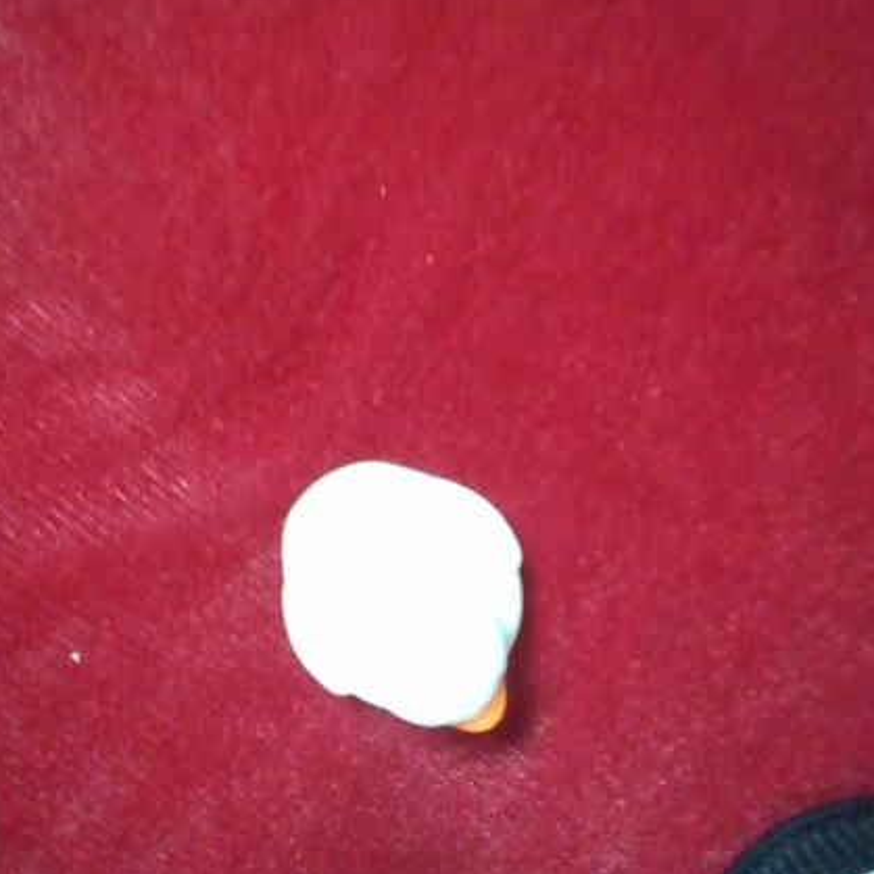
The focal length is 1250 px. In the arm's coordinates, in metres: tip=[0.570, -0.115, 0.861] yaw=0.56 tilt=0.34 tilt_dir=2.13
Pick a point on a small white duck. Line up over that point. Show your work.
Small white duck: pixel (399, 620)
Spot straight below the gripper: (445, 560)
Gap right in the picture ≈ -0.009 m
Gap up in the picture ≈ -0.010 m
Picture right, in the arm's axes = (cos(yaw), sin(yaw)) = (cos(0.56), sin(0.56)) = (0.847, 0.531)
Picture up, in the arm's axes = (-sin(yaw), cos(yaw)) = (-0.531, 0.847)
Move = gap right * picture right + gap up * picture up = -0.009 * (0.847, 0.531) + (-0.010) * (-0.531, 0.847) = (-0.002, -0.013) m
New position = tip + move = (0.570, -0.115) + (-0.002, -0.013) = (0.568, -0.128) m
Distance to move = sqrt((-0.002)^2 + (-0.013)^2) = 0.013 m
Lined up before the move (within 0.02 m)? 0.013 < 0.02, so yes
